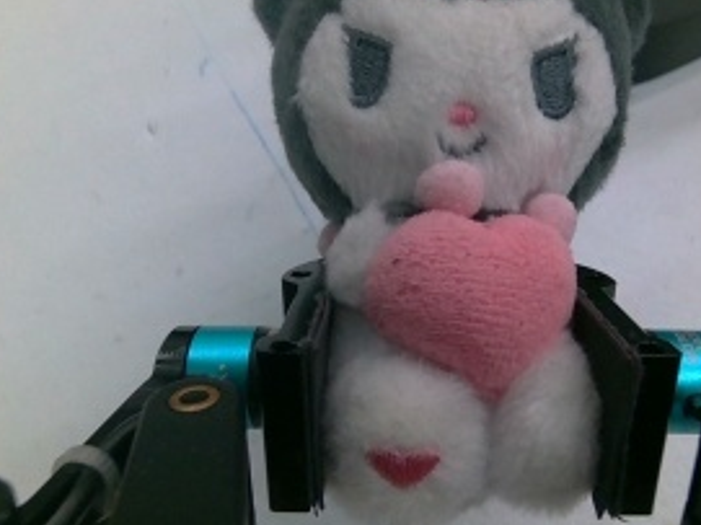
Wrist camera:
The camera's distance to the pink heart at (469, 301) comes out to 0.067 m.
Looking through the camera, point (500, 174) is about 0.069 m away.
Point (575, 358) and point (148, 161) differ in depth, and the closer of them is point (575, 358).
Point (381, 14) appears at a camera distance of 0.070 m.
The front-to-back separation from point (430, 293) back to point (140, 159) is 0.135 m.
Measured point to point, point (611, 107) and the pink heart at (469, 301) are 0.031 m apart.
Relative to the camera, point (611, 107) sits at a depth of 0.070 m.
